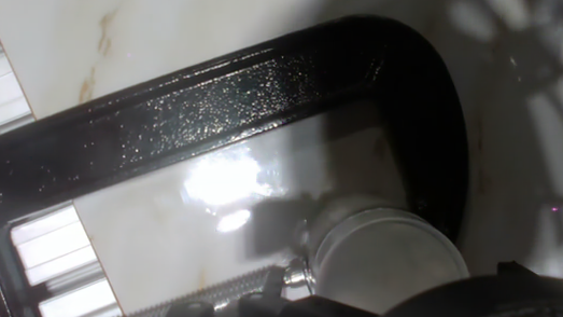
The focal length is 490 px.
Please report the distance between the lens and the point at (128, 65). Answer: 0.275 m
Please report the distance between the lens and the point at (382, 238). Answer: 0.201 m
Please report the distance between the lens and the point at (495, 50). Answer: 0.273 m
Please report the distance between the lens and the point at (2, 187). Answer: 0.263 m
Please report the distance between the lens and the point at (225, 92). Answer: 0.260 m
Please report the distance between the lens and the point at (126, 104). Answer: 0.261 m
